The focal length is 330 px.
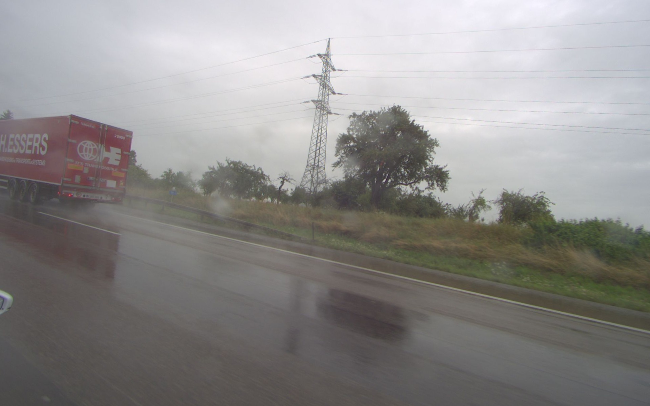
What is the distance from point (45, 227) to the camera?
42.8ft

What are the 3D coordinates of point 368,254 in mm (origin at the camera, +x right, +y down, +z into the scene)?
(1794, 1759, 14334)

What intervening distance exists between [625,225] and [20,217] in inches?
1009

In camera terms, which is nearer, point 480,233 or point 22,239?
point 22,239

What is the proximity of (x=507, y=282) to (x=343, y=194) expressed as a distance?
53.0 meters

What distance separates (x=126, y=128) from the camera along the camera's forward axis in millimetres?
15031

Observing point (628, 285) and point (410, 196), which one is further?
point (410, 196)

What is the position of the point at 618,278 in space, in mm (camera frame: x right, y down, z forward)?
(10824, 2395, 12405)

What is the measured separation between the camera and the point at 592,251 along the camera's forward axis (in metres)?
14.1

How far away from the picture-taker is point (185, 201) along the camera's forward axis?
998 inches

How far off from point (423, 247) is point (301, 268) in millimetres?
9355

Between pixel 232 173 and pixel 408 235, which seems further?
pixel 232 173

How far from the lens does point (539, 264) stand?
45.1 feet

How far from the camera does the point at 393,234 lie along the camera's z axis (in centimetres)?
1720

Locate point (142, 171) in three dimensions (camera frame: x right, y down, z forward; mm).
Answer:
(-8670, -1863, 15706)

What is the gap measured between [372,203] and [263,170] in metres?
15.5

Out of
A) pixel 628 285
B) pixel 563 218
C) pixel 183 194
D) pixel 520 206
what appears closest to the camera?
pixel 628 285

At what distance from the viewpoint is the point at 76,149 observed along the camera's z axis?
13.6 m

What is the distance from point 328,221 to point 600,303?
42.8 feet

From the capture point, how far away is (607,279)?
492 inches

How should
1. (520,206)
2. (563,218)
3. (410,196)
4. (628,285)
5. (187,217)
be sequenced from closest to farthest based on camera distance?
(628,285) < (563,218) < (187,217) < (520,206) < (410,196)

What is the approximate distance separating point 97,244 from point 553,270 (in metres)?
19.1

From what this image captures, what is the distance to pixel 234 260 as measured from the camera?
8.16 m
